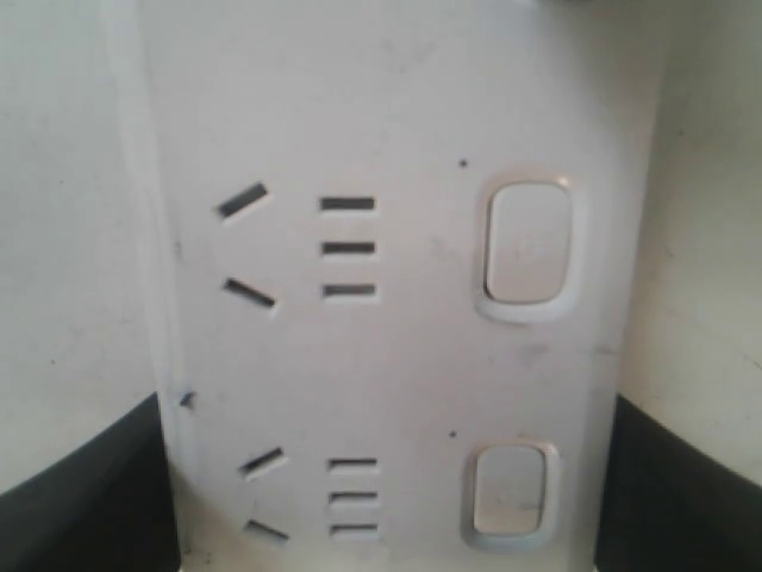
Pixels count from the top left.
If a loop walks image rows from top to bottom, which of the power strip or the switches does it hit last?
the power strip

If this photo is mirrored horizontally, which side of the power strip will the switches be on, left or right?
left

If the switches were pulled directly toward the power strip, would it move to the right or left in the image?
left

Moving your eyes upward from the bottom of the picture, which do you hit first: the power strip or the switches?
the power strip

